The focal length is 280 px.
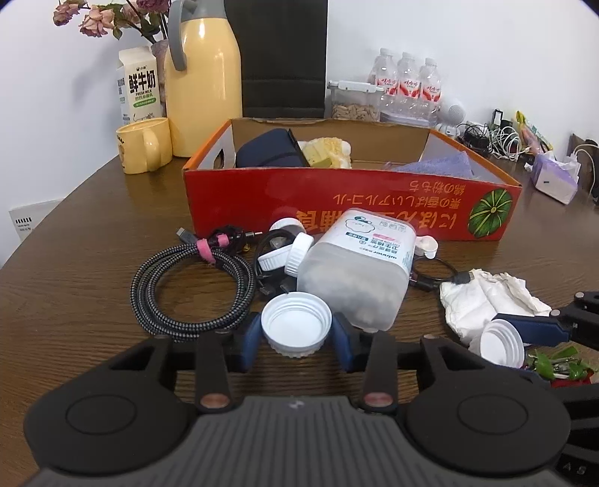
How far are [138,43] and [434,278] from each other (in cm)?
80.2

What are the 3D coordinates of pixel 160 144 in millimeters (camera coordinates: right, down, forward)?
(-223, -172, 392)

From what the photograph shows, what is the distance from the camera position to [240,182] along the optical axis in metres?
0.203

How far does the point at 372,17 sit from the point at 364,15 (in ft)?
0.068

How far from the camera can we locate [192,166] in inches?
8.13

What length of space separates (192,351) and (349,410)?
0.205ft

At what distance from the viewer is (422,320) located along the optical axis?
0.177 meters

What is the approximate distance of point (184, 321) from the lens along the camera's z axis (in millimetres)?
172

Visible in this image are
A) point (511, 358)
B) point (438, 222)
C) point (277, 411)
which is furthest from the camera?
point (438, 222)

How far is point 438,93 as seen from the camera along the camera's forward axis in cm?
56.4

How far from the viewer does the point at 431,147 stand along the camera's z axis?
1.287ft

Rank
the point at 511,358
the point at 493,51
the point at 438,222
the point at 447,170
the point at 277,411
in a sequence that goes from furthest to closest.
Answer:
the point at 493,51, the point at 447,170, the point at 438,222, the point at 511,358, the point at 277,411

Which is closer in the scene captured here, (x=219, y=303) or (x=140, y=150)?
(x=219, y=303)

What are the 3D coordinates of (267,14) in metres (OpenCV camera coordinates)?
(-0.062, -0.477, 0.414)

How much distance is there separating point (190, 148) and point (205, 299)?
1.109 feet

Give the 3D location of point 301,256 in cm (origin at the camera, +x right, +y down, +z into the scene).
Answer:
(0.2, 0.4, 17.0)

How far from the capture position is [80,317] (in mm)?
165

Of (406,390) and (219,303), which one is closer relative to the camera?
(406,390)

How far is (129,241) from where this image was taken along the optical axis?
9.65 inches

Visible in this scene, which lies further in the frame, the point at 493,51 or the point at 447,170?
the point at 493,51

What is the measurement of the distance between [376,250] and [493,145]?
0.753m

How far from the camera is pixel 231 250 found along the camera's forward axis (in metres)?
0.211

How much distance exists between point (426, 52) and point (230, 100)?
0.541 m
